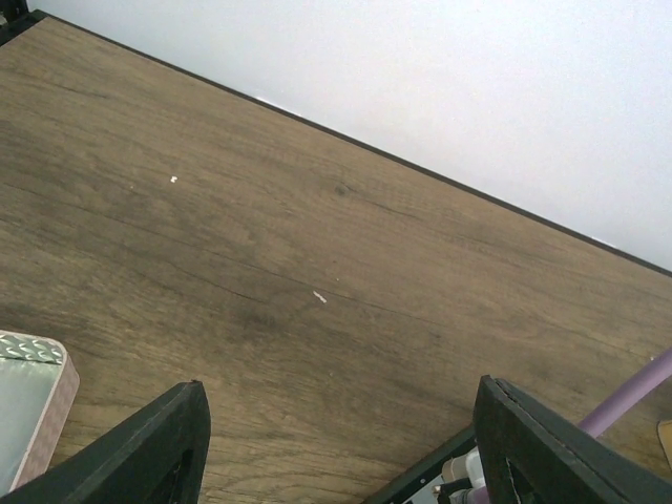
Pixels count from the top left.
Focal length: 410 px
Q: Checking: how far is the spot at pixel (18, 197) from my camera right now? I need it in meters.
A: Depth: 0.333 m.
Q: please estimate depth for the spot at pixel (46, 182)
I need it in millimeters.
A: Maybe 350 mm.
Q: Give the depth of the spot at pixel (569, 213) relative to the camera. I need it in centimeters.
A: About 61.1 cm from the camera.
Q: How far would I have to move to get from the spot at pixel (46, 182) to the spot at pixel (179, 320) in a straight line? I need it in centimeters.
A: The distance is about 17.2 cm.
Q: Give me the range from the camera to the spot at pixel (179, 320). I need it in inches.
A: It's about 12.7 in away.
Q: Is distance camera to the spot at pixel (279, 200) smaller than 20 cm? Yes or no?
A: No
